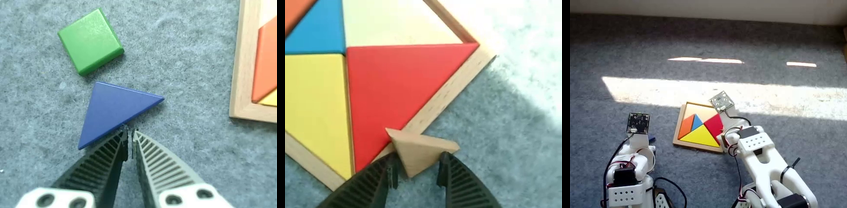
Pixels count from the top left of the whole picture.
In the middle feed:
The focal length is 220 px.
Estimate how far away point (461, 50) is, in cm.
11.8
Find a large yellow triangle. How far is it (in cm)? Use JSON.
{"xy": [298, 98], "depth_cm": 11.5}
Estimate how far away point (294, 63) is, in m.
0.113
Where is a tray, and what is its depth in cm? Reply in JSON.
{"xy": [457, 85], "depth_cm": 12.0}
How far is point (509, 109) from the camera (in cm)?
12.9
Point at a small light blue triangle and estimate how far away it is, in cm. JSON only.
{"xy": [318, 32], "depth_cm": 11.2}
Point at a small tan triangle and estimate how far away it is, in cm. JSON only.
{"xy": [420, 150], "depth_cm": 11.4}
